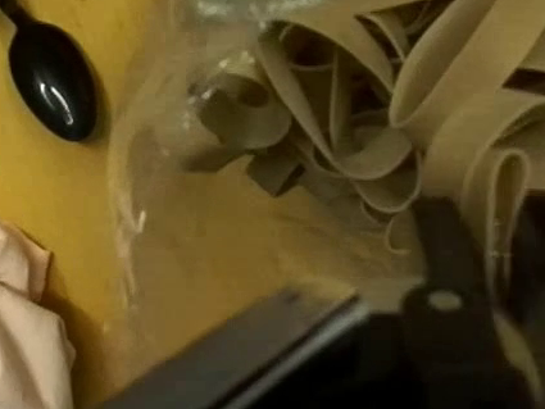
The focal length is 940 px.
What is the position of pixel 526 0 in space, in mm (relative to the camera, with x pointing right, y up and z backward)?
(57, 46, -207)

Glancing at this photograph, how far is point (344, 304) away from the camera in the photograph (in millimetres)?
121

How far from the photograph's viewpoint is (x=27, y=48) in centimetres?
42.9

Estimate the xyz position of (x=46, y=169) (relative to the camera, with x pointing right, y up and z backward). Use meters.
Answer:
(-0.111, 0.018, -0.472)

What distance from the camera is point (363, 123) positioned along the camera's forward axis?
24.6 centimetres

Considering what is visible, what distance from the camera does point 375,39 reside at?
21.7 cm

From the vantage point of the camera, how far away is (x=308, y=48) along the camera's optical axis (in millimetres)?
239

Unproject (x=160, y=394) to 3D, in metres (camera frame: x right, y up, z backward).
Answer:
(-0.012, -0.021, -0.106)

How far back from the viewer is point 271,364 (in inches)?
4.32

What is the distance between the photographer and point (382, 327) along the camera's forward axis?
12.0 centimetres

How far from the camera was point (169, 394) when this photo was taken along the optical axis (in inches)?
4.15

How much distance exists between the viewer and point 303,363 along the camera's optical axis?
0.111 m

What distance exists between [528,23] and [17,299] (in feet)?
1.074
